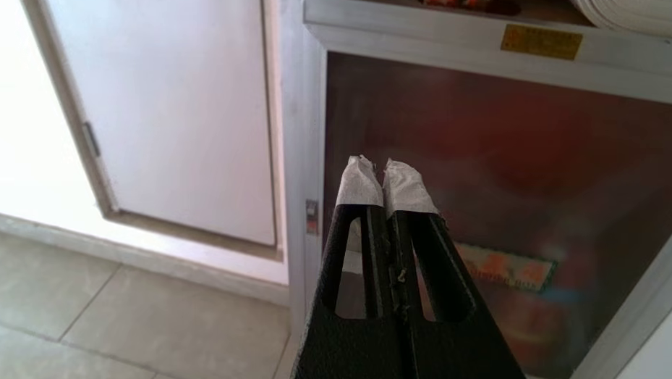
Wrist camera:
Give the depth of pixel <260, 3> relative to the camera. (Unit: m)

0.868

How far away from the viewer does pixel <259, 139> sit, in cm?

107.0

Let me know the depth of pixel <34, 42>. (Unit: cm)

103.4

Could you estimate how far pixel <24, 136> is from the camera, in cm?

124.1

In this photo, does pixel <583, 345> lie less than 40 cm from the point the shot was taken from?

Nope.

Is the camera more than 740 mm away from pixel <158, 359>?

Yep.

